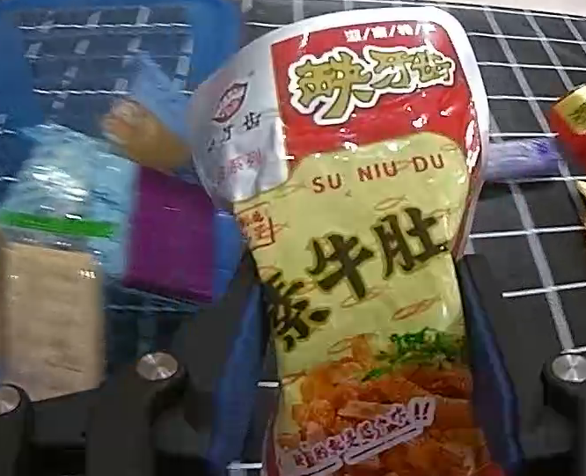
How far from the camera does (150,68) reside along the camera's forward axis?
1.011 ft

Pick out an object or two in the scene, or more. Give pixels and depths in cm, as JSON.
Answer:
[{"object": "yellow-red pouch", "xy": [371, 281], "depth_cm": 10.3}, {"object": "purple box", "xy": [171, 246], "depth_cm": 28.2}]

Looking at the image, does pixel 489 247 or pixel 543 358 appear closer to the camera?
pixel 543 358

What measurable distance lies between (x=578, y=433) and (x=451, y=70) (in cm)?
8.9

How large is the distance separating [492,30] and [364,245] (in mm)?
472

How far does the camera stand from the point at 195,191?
1.002 feet

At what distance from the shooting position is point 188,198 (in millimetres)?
301

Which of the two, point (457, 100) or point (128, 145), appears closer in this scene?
point (457, 100)

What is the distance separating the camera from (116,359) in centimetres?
29.4

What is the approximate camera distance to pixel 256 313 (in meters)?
0.104

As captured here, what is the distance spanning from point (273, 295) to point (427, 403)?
0.120 ft

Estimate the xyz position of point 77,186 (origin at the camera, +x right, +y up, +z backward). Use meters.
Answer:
(-0.128, 0.026, -0.304)

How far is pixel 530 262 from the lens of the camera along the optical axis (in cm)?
34.0

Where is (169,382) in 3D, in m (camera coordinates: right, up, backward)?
(-0.020, -0.023, -0.082)

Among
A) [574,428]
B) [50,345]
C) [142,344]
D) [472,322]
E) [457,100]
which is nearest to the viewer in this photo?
[574,428]

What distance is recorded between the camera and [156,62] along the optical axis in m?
0.312

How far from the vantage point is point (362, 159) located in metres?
0.111
